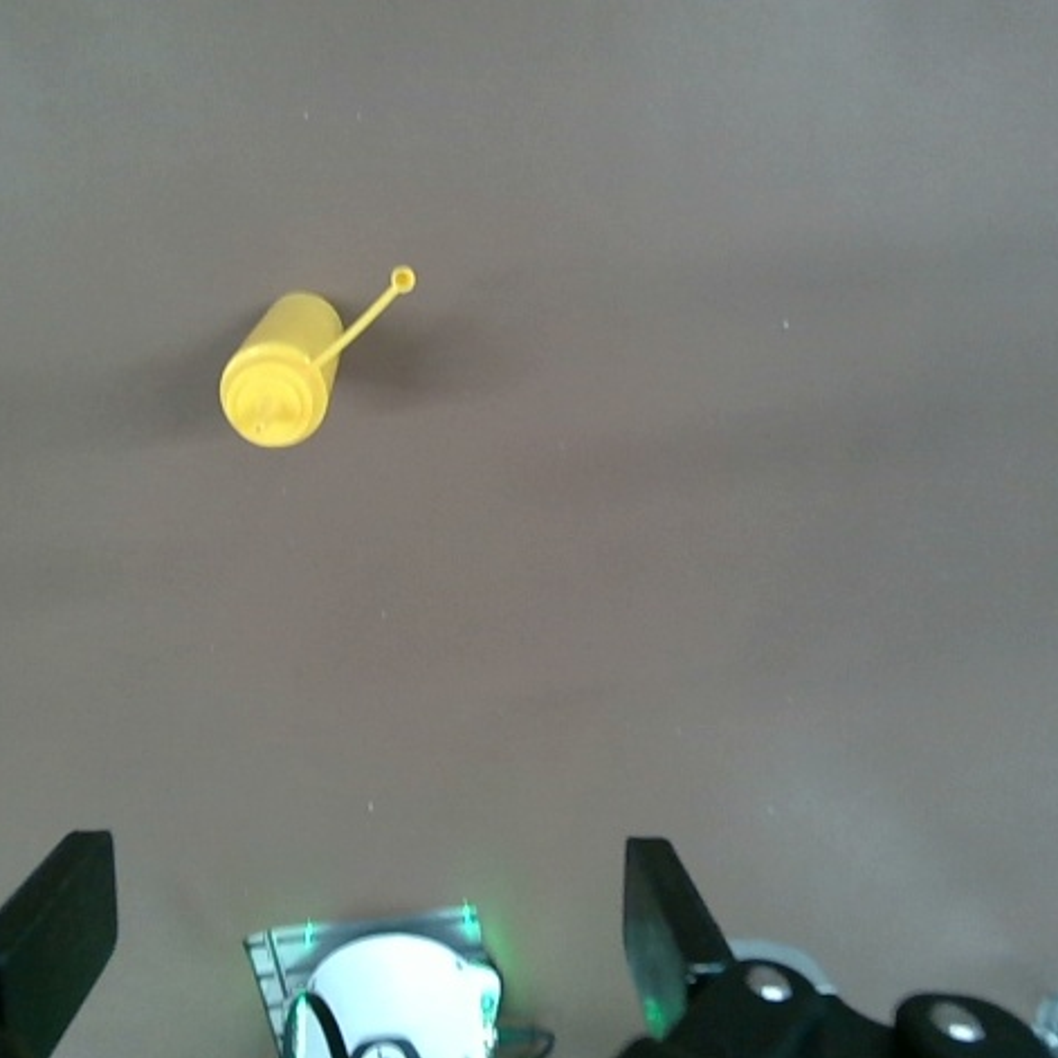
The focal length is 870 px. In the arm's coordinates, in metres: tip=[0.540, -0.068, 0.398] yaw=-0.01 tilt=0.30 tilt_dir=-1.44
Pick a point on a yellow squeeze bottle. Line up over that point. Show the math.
Yellow squeeze bottle: at (277, 385)
Going straight down, the gripper lands at: (379, 375)
Gap right in the picture ~ -0.042 m
Gap up in the picture ~ 0.032 m
Picture right, in the arm's axes = (cos(yaw), sin(yaw)) = (cos(-0.01), sin(-0.01)) = (1.000, -0.010)
Picture up, in the arm's axes = (-sin(yaw), cos(yaw)) = (0.010, 1.000)
Move = gap right * picture right + gap up * picture up = -0.042 * (1.000, -0.010) + 0.032 * (0.010, 1.000) = (-0.042, 0.032) m
Goal = tip + move = (0.540, -0.068) + (-0.042, 0.032) = (0.498, -0.036) m
Length of the move = sqrt((-0.042)**2 + 0.032**2) = 0.053 m
Lined up already (within 0.02 m)? 0.053 >= 0.02, so no
